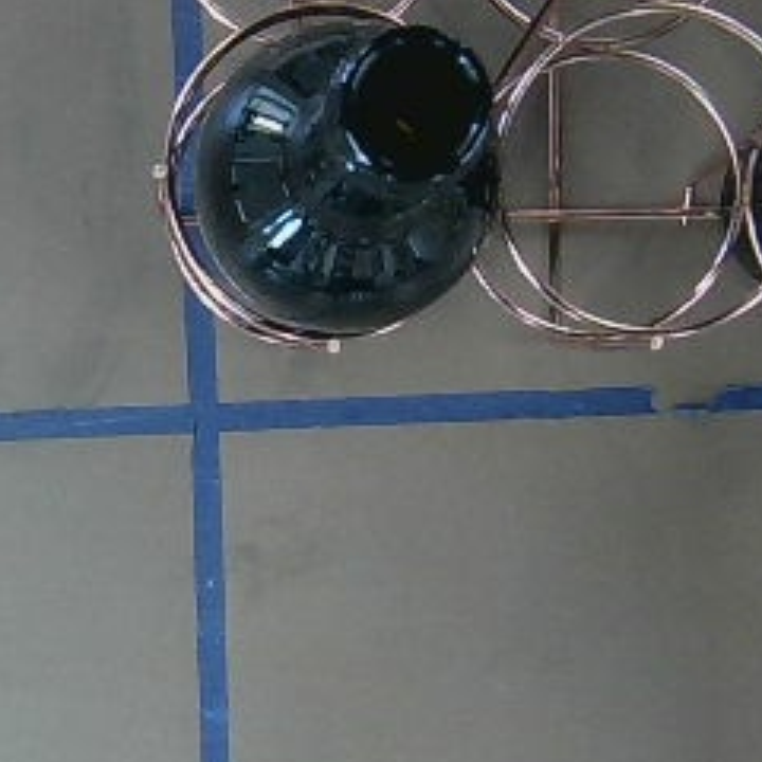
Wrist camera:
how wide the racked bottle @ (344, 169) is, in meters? That'd be about 0.069m.
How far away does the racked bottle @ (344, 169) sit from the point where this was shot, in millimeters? I'd estimate 250mm.
